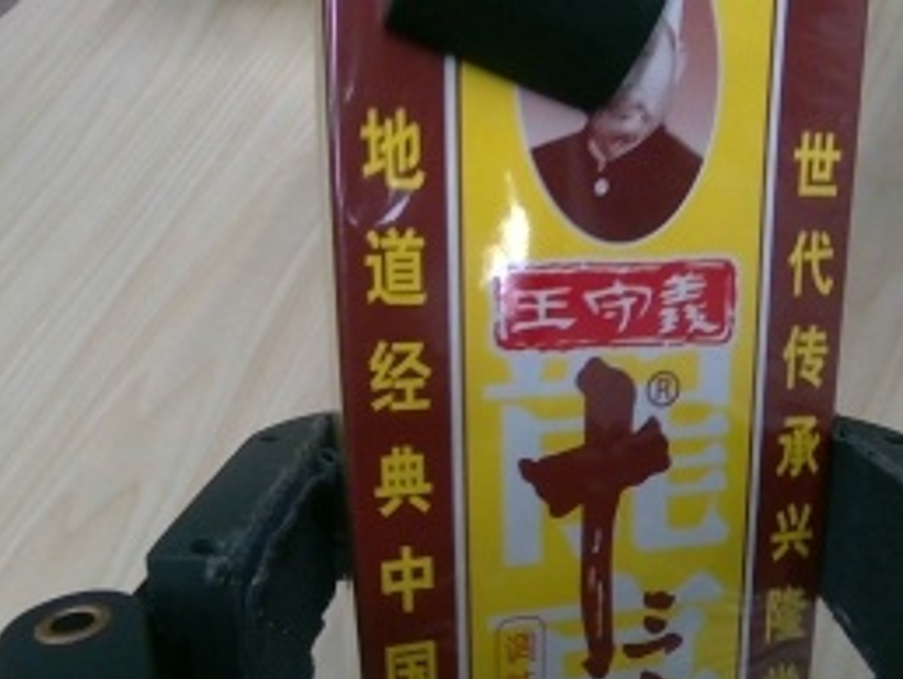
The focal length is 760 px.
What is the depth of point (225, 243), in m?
0.250
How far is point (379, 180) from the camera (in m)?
0.071
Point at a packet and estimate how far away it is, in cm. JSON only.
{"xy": [593, 260], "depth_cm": 7.7}
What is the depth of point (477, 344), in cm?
7.6
